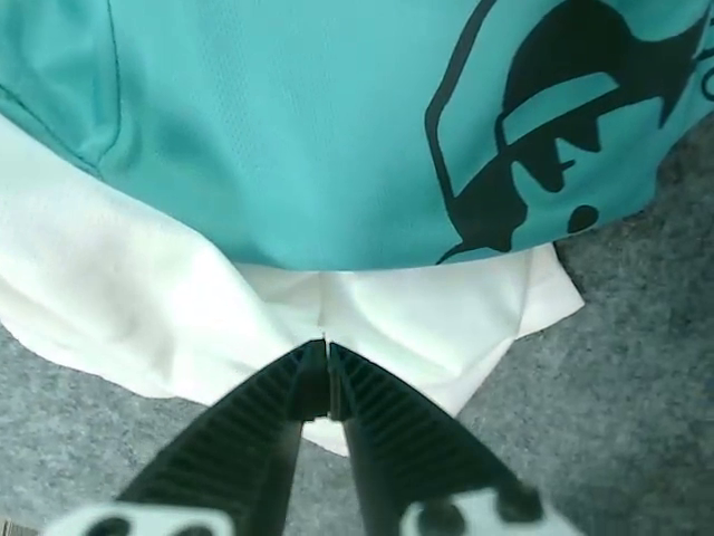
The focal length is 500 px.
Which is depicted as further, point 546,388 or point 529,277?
point 546,388

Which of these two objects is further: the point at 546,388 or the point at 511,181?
the point at 546,388

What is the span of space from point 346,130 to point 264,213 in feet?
0.106

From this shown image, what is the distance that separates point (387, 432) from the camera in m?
0.097

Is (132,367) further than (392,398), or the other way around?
(132,367)

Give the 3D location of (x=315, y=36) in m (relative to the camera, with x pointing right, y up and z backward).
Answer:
(-0.010, 0.060, -0.129)

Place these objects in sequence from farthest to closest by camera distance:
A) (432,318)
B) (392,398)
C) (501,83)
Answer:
(432,318) > (501,83) > (392,398)

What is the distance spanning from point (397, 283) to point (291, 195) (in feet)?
0.140

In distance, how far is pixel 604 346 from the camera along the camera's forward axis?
7.55 inches

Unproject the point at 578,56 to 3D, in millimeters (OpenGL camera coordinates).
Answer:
(58, 55, -131)

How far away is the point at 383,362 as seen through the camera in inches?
6.30

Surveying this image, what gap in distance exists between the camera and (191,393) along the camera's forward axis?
148mm

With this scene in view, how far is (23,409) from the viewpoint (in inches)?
8.32

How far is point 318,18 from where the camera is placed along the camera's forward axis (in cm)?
12.7

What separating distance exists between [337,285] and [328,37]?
2.82 inches

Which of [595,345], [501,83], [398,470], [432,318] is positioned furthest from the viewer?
[595,345]

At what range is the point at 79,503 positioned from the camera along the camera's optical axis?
224 millimetres

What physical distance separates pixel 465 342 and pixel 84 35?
0.477 ft

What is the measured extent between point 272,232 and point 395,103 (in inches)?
1.93

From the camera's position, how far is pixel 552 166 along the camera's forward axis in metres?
0.141

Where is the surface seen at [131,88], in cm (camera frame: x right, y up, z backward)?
(-6.1, 5.0, -13.8)

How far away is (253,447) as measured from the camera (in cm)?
9.2

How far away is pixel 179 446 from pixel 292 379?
0.096ft
